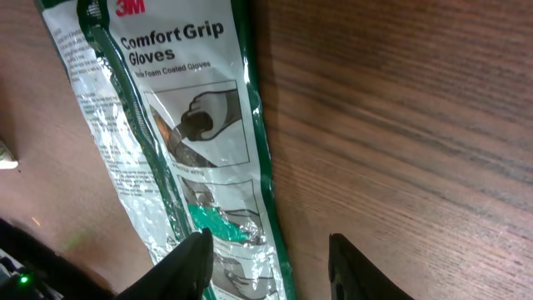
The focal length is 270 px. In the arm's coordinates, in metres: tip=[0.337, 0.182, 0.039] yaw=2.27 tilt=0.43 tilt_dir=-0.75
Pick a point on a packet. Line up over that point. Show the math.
Packet: at (158, 55)
Spot straight below the gripper: (305, 179)
Gap right in the image ≈ -0.065 m
Gap up in the image ≈ 0.056 m
Image right, in the arm's axes = (cos(yaw), sin(yaw)) = (cos(2.27), sin(2.27)) = (-0.644, 0.765)
Image up, in the arm's axes = (-sin(yaw), cos(yaw)) = (-0.765, -0.644)
Move = gap right × image right + gap up × image up = -0.065 × (-0.644, 0.765) + 0.056 × (-0.765, -0.644) = (-0.001, -0.086) m
Target = tip + move = (0.337, 0.182) + (-0.001, -0.086) = (0.336, 0.096) m
Length of the move = √((-0.001)² + (-0.086)²) = 0.086 m
Lined up to begin with (within 0.02 m)? 0.086 ≥ 0.02, so no
